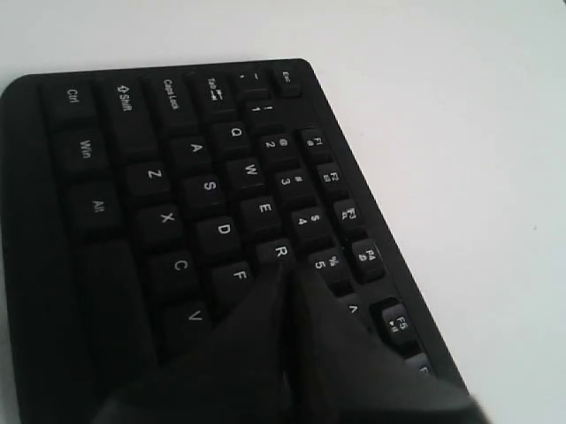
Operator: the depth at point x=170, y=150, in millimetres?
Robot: The estimated depth of point x=170, y=150 from the camera is 175 millimetres.
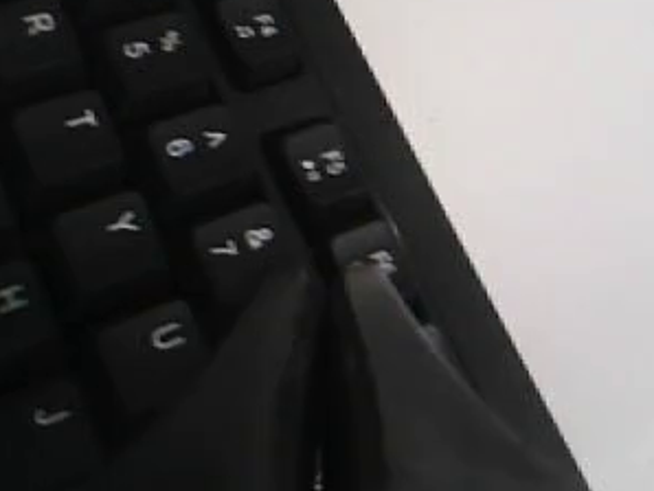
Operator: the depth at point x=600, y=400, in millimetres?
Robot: The estimated depth of point x=600, y=400 from the camera is 216 millimetres.
